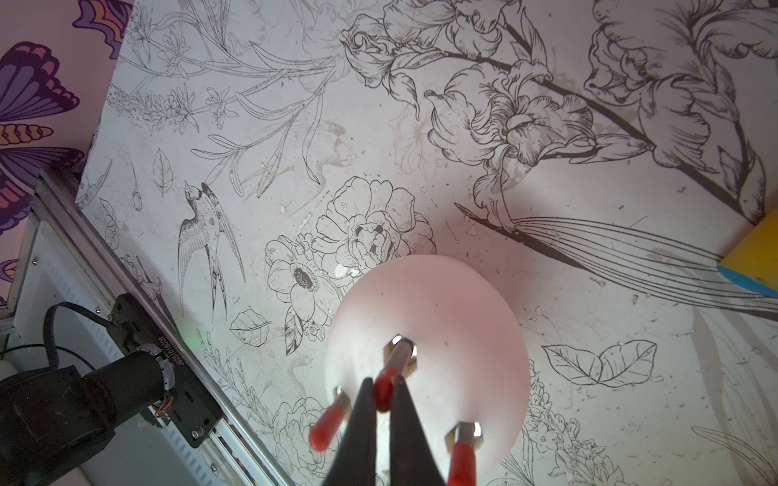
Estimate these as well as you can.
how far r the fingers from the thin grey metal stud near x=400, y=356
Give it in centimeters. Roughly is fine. about 2 cm
